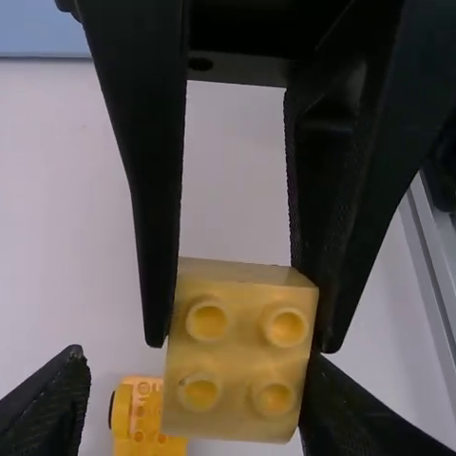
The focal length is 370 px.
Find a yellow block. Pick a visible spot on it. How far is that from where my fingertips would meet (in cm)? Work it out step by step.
Where the fingertips would meet: pixel (186, 366), depth ≈ 9.5 cm
Yellow block: pixel (241, 353), depth ≈ 7.8 cm
Forward = object depth - fingertip depth = 7.8 - 9.5 = -1.7 cm
Right of the fingertips ≈ 1.2 cm
Down from the fingertips ≈ -0.9 cm
Straight-line distance = sqrt(forward^2 + right^2 + down^2) = sqrt((-1.7)^2 + 1.2^2 + (-0.9)^2) = 2.3 cm
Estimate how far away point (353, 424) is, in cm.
6.1
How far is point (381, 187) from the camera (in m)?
0.07
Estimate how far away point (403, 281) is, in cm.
33.4
